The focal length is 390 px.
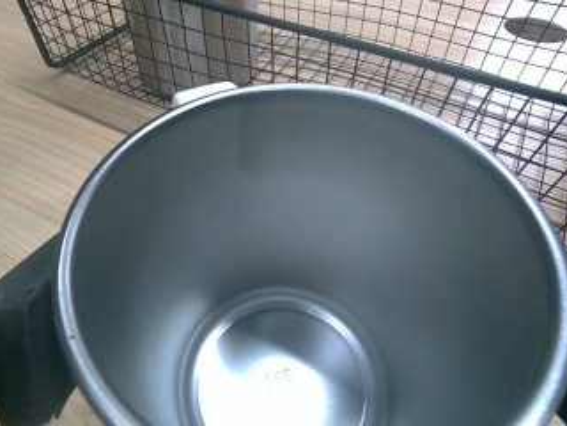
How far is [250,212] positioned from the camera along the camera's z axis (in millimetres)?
109

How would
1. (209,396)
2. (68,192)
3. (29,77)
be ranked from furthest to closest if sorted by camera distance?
1. (29,77)
2. (68,192)
3. (209,396)

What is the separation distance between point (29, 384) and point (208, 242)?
2.14 inches

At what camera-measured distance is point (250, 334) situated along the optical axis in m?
0.120

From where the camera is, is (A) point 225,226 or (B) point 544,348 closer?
(B) point 544,348

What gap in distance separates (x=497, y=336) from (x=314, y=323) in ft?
0.186

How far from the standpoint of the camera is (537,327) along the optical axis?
68 mm

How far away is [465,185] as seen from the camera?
0.087m

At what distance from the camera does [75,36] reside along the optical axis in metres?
0.319

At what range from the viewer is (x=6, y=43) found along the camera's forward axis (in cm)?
31.8

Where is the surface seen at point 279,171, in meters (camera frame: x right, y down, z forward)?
(-0.001, -0.011, 0.103)

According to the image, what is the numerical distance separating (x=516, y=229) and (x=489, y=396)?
1.24 inches

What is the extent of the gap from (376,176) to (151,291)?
0.063m

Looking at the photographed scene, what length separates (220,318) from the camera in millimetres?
120

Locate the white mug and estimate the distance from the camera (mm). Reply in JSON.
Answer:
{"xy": [314, 267], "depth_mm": 121}

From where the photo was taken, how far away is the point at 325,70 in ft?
0.969

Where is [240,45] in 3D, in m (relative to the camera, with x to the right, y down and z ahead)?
(-0.029, -0.111, 0.252)
